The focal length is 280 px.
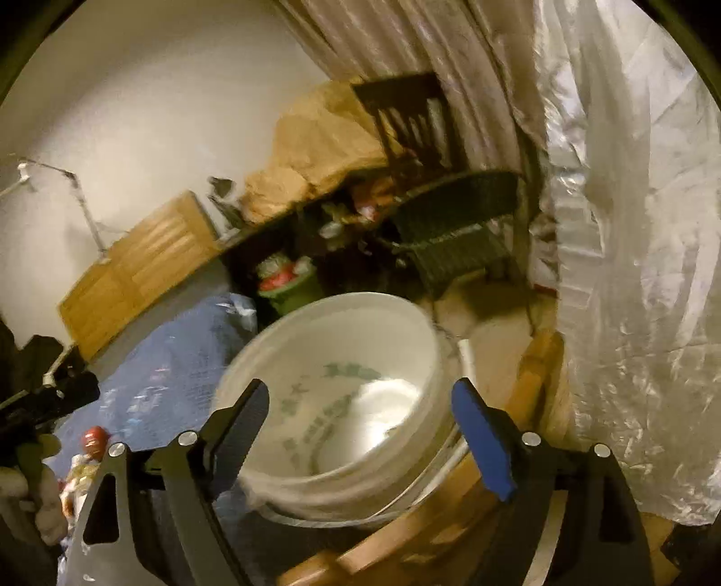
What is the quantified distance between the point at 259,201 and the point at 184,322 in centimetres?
98.5

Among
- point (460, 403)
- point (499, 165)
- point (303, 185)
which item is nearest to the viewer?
point (460, 403)

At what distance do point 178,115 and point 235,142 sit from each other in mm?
520

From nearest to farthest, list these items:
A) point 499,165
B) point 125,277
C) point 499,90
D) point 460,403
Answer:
point 460,403, point 499,90, point 499,165, point 125,277

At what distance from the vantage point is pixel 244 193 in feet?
4.967

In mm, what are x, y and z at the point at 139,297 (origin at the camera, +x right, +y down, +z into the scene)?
(-1516, -68, 1454)

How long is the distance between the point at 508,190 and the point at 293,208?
919mm

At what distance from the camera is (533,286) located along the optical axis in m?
0.978

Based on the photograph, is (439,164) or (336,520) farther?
(439,164)

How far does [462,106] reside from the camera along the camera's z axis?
30.28 inches

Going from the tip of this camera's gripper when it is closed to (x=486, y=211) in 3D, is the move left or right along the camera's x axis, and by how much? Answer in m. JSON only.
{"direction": "right", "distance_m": 0.324}

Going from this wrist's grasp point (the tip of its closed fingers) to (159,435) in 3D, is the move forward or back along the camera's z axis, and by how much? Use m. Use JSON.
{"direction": "forward", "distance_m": 0.115}

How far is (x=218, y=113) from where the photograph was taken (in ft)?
4.553

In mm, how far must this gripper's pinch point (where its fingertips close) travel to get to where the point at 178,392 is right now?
345

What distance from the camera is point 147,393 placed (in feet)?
1.209

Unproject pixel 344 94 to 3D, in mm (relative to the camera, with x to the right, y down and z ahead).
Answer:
(-82, -1122, 1145)

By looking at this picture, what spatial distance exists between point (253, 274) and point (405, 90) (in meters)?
1.059

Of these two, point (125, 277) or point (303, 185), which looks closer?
point (303, 185)

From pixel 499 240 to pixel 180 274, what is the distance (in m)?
1.822

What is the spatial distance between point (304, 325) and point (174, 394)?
232 mm

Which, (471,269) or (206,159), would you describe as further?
(206,159)

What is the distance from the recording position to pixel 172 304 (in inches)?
40.30

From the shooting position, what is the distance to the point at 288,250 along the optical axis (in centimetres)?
131.8

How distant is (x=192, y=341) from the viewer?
0.485 metres

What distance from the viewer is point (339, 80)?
3.932ft

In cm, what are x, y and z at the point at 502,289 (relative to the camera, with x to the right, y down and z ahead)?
(59.9, -7.6, 105.6)

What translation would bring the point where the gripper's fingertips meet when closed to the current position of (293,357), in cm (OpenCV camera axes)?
(-8.4, 2.5, 20.5)
